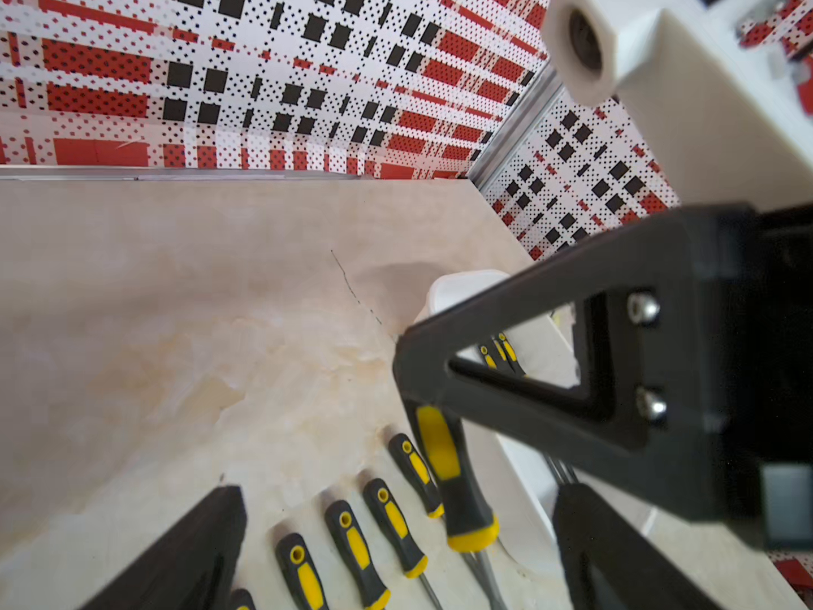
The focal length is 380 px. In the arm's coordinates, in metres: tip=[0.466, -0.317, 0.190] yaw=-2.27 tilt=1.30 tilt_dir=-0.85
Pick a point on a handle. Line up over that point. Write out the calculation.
Handle: at (387, 515)
Going straight down, the gripper lands at: (249, 605)
Error right in the image ≈ 0.080 m
Error up in the image ≈ 0.051 m
Image right, in the arm's axes = (cos(yaw), sin(yaw)) = (cos(-2.27), sin(-2.27)) = (-0.644, -0.765)
Image up, in the arm's axes = (-sin(yaw), cos(yaw)) = (0.765, -0.644)
Move = error right × image right + error up × image up = 0.080 × (-0.644, -0.765) + 0.051 × (0.765, -0.644) = (-0.013, -0.094) m
Goal = tip + move = (0.466, -0.317) + (-0.013, -0.094) = (0.453, -0.411) m
Length of the move = √((-0.013)² + (-0.094)²) = 0.095 m
Lined up before the move (within 0.02 m)? 0.095 ≥ 0.02, so no
